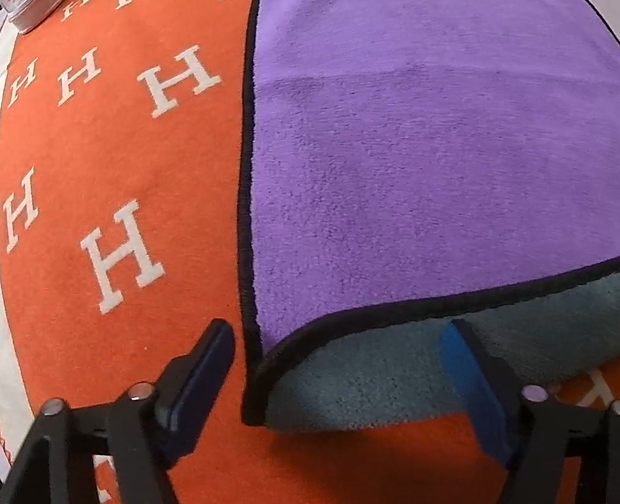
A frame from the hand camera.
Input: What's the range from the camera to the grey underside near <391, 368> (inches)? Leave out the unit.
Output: 4.4
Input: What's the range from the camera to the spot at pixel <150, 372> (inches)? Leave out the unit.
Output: 5.4
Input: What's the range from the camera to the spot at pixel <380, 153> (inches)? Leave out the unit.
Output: 5.5
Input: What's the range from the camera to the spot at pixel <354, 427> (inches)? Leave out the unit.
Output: 4.4
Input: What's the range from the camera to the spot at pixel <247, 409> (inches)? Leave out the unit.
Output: 4.3
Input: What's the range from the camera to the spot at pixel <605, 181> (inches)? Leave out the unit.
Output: 4.8
